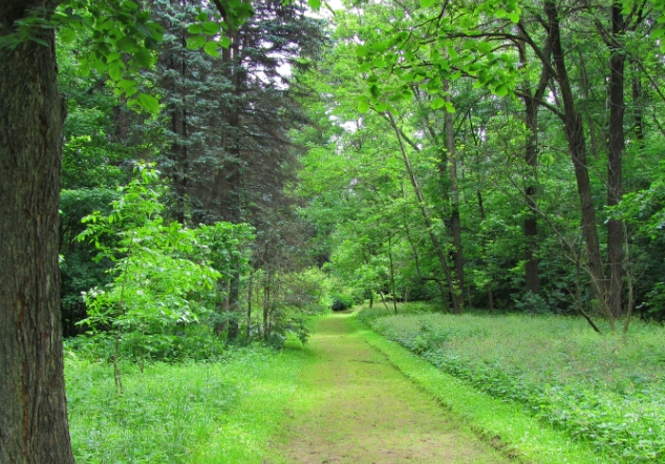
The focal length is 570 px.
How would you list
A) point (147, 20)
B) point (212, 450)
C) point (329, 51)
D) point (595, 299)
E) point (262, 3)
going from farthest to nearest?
1. point (329, 51)
2. point (262, 3)
3. point (595, 299)
4. point (212, 450)
5. point (147, 20)

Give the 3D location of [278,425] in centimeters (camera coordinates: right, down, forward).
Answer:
(-78, 279, 799)

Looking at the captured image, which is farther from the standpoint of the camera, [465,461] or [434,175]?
[434,175]

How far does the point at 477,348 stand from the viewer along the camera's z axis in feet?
42.2

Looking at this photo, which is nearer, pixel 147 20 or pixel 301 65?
pixel 147 20

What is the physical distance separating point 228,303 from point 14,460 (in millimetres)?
13416

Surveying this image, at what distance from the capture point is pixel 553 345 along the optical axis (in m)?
12.0

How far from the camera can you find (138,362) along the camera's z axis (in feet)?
34.8

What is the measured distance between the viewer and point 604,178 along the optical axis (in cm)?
1774

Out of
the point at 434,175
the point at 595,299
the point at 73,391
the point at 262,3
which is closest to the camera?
the point at 73,391

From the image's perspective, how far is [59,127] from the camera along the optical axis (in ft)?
10.7

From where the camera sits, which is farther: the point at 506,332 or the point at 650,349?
the point at 506,332

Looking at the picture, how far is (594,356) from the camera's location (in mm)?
10427

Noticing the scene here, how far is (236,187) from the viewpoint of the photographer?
1786 centimetres

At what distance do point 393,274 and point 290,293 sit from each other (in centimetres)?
1397

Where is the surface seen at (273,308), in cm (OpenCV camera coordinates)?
(-173, 224, 1640)

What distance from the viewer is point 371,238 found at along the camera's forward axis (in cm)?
3005

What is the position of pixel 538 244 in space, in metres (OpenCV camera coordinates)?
(8.83, 0.57, 24.67)

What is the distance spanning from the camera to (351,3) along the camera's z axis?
2360cm

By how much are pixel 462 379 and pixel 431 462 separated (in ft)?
15.2

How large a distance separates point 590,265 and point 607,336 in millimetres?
2963

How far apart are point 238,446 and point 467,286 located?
24560mm

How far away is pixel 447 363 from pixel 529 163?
25.1ft
